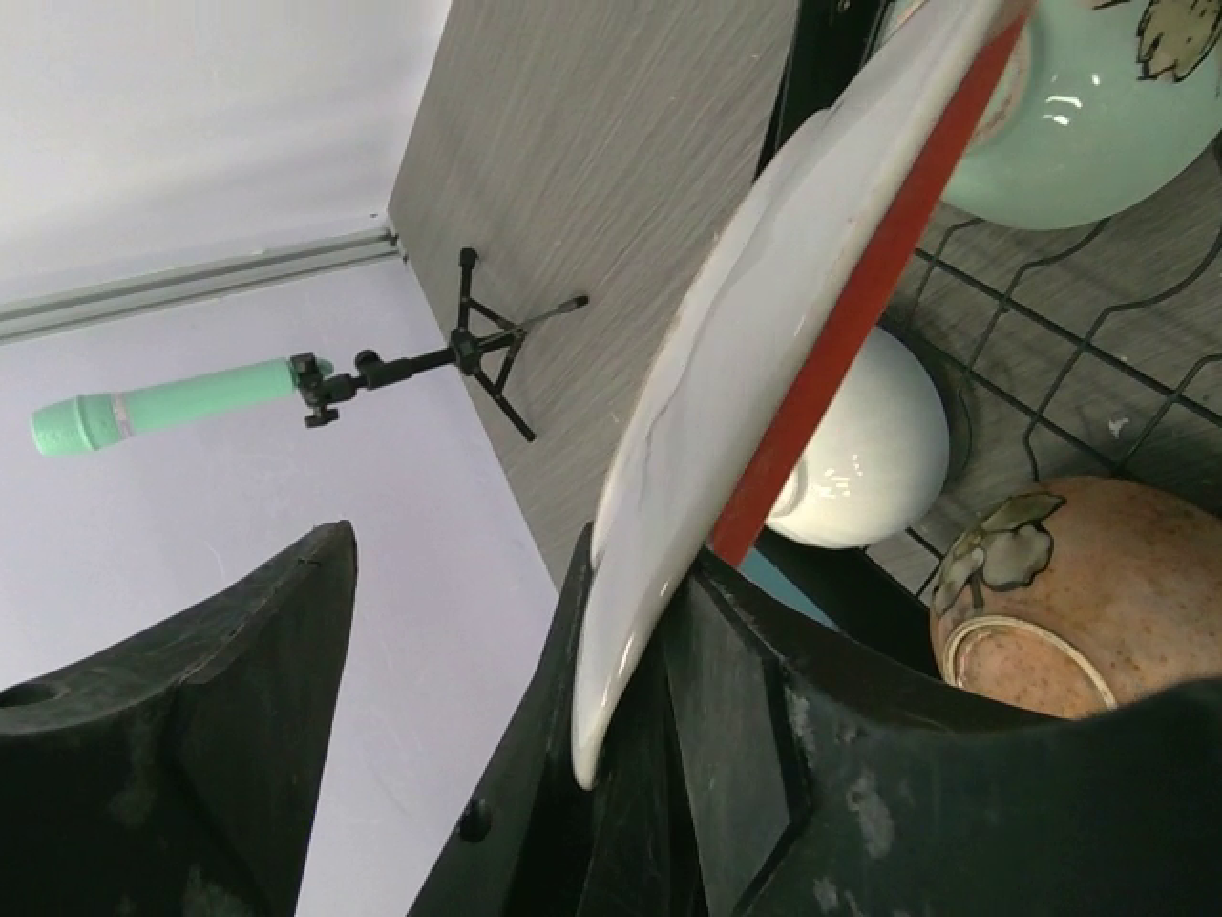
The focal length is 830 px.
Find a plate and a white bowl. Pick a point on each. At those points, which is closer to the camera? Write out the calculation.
Plate: pixel (760, 300), depth ≈ 11.6 cm
White bowl: pixel (871, 469), depth ≈ 36.5 cm
Depths: 11.6 < 36.5
Closer to the camera: plate
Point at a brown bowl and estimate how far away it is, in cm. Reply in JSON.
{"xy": [1108, 597], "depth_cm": 28.1}
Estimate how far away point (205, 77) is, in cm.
67.4
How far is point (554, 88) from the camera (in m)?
0.60
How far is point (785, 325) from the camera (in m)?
0.11
